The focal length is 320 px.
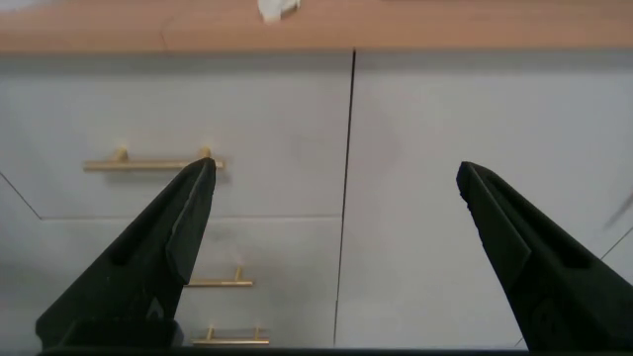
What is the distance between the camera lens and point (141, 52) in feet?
0.791

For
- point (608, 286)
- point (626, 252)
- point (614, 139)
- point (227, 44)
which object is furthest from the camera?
point (626, 252)

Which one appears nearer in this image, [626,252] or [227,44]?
[227,44]

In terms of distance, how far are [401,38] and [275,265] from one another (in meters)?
0.358

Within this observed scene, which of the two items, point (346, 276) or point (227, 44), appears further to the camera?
point (346, 276)

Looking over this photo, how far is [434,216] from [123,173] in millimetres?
369

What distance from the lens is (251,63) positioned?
10.34 inches

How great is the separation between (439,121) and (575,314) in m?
0.256

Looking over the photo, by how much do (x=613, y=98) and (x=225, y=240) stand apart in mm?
443

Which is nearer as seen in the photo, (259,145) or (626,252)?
(259,145)

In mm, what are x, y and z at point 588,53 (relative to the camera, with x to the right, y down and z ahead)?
(217, -98, 255)

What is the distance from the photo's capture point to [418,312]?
0.614 meters

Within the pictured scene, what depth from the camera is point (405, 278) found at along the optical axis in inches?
20.37

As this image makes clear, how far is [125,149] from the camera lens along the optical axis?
32.7 centimetres

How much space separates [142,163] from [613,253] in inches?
25.76

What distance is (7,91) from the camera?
0.278 meters

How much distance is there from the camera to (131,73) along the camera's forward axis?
10.48 inches

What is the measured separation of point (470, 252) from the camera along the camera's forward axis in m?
0.468

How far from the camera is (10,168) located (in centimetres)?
34.2

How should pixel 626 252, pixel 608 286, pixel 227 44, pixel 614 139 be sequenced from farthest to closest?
pixel 626 252 > pixel 614 139 > pixel 227 44 > pixel 608 286

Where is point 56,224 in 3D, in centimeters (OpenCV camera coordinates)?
(-33.3, 6.2, 40.9)

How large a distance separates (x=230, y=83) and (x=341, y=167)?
0.142 meters

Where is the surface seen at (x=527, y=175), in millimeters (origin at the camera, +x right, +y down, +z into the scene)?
(235, -2, 356)
